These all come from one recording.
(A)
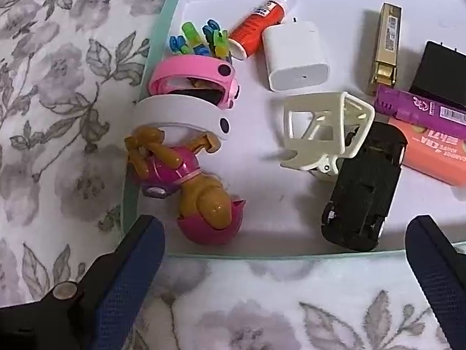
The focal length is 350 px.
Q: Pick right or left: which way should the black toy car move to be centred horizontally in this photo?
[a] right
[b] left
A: [b] left
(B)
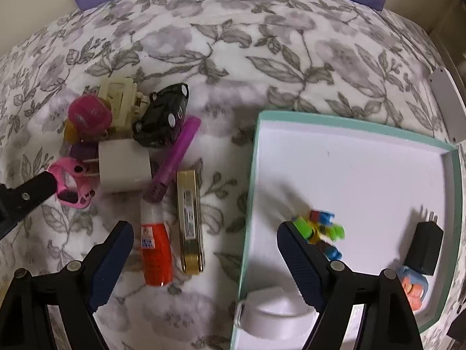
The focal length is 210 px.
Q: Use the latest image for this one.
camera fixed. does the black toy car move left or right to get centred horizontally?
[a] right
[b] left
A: [a] right
